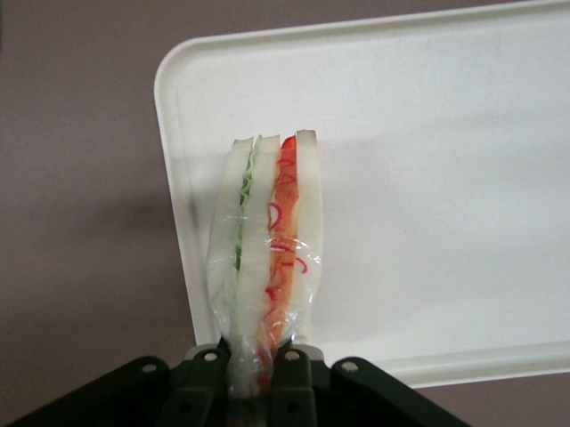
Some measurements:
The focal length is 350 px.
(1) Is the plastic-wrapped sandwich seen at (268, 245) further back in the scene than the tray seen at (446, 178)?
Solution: No.
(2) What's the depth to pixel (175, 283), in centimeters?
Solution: 26.3 cm.
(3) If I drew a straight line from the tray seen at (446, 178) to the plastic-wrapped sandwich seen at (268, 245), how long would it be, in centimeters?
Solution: 17.2 cm.
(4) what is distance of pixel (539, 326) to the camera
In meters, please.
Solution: 0.270 m.
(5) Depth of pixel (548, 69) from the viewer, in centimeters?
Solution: 23.5 cm.
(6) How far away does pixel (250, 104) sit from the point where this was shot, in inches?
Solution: 9.3 in.
